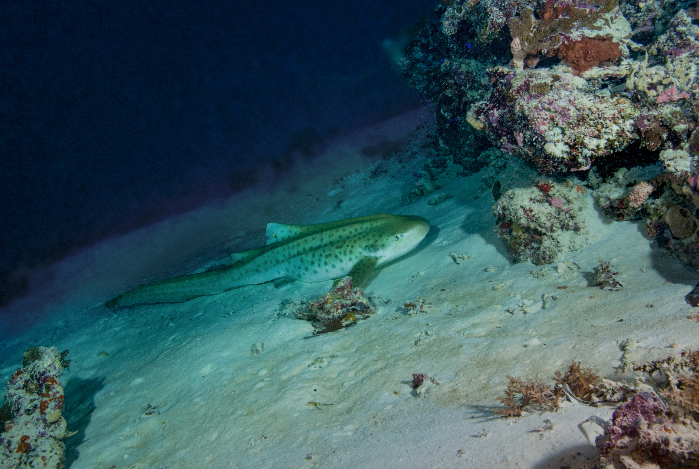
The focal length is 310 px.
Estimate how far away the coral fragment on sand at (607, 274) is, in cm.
282.4
